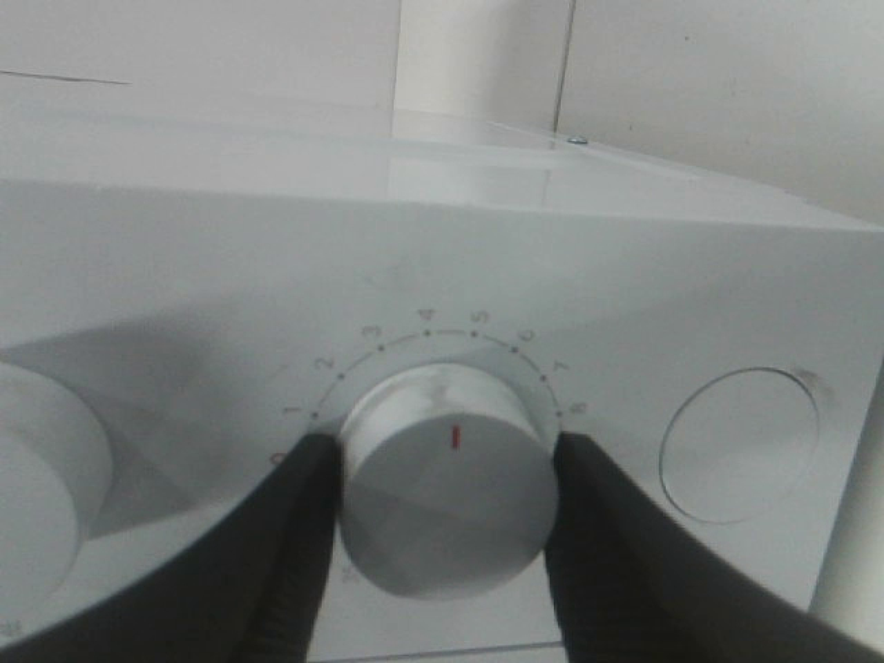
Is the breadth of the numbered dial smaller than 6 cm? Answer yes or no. Yes.
